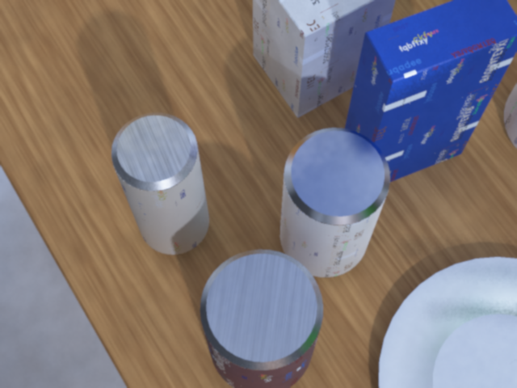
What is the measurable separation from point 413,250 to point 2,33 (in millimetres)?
382

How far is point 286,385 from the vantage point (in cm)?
56.0

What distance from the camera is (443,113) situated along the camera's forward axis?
0.553m

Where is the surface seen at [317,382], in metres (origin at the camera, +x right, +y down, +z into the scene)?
(0.042, 0.133, 0.582)

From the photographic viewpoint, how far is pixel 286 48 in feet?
1.961

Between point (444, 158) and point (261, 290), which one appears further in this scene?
point (444, 158)

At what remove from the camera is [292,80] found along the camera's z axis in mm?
623

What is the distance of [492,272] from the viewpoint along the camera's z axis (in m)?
0.598

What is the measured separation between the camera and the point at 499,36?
0.486 m

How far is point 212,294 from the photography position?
493 mm

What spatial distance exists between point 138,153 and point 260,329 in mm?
129

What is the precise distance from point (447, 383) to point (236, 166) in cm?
22.6

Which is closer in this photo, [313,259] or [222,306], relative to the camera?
[222,306]

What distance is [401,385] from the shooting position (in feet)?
1.867

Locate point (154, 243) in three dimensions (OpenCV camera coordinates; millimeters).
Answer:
(-75, 36, 597)

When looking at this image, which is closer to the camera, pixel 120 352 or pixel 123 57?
pixel 120 352

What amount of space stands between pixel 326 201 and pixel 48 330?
40.16 inches
